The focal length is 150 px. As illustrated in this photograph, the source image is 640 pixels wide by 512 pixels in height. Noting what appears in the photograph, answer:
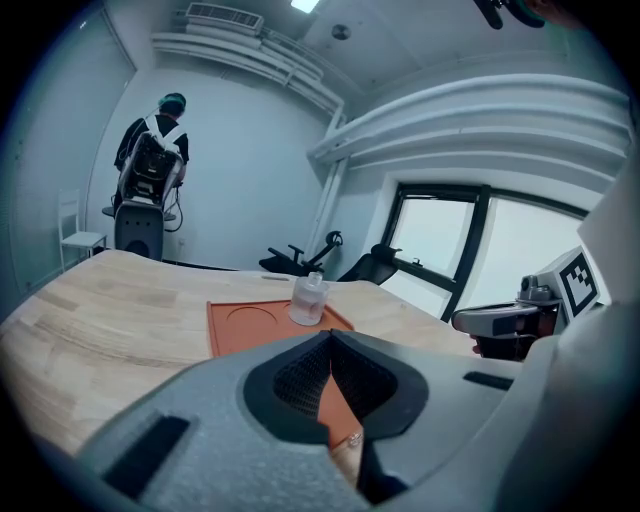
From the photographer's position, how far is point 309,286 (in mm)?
260

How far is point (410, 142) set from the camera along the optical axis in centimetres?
109.7

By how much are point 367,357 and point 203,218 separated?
7.122 ft

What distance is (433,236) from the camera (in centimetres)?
126.1

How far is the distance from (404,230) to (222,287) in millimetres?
1676

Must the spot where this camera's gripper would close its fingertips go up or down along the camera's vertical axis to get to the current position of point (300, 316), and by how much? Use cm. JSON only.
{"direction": "down", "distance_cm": 5.6}

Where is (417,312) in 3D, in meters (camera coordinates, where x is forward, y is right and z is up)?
(0.683, 0.483, -0.290)

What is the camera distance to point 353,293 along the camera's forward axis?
0.708 metres

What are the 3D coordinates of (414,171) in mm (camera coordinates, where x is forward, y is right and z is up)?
(1200, 860, 810)

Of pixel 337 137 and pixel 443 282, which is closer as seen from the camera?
pixel 443 282

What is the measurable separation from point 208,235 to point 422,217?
2494 mm

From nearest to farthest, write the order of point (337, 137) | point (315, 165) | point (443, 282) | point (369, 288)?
point (369, 288), point (443, 282), point (337, 137), point (315, 165)

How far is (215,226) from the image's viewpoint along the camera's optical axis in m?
1.652

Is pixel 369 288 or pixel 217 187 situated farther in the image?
pixel 217 187

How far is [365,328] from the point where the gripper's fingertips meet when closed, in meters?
0.383

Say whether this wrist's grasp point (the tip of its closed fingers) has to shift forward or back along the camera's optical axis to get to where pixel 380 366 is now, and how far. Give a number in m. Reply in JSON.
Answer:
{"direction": "back", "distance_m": 0.046}

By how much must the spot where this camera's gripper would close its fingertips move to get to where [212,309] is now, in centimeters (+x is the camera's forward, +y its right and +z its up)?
(10.1, -19.4, -3.5)

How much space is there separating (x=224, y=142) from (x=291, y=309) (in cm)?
218.4

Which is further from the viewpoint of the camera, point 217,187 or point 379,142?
point 217,187

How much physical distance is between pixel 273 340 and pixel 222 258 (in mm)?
2061

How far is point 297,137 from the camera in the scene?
1.808 metres

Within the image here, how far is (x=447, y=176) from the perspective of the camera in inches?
40.09

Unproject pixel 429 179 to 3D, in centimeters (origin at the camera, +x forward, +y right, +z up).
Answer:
(121.5, 103.8, 76.0)

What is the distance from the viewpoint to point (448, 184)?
1115 mm

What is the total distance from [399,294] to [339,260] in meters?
0.782

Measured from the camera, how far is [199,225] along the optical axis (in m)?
1.542

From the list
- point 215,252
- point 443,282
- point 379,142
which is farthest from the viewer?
point 215,252
